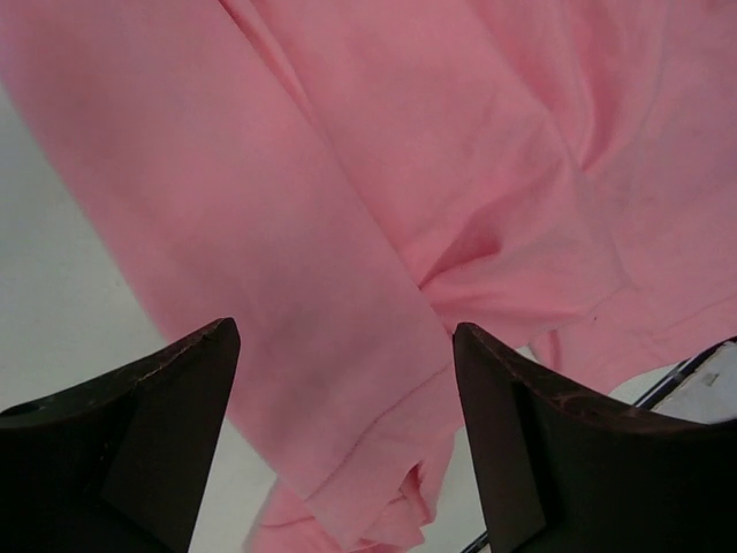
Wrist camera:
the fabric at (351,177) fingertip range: 0.084 meters.
